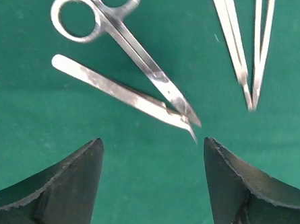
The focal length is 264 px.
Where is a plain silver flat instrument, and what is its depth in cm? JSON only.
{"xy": [111, 88], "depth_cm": 18.1}
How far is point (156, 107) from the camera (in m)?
0.196
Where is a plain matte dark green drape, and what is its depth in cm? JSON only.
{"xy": [9, 103], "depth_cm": 17.4}
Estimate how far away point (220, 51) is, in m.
0.181
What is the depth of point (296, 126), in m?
0.234
